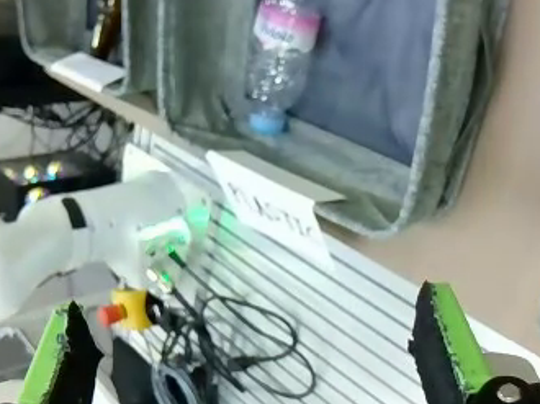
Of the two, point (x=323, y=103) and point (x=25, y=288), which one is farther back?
Point (x=25, y=288), it's more distant.
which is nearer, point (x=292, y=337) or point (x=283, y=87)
That would be point (x=283, y=87).
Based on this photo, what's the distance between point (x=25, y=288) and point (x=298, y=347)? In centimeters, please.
It's about 37.9 cm.
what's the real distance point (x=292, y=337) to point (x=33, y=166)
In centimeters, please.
That's roughly 189.7 cm.
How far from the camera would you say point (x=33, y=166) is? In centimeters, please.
Approximately 238.9 cm.
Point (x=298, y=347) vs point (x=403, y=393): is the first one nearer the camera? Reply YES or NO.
NO
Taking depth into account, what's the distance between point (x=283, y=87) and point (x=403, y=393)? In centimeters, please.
~41.3 cm
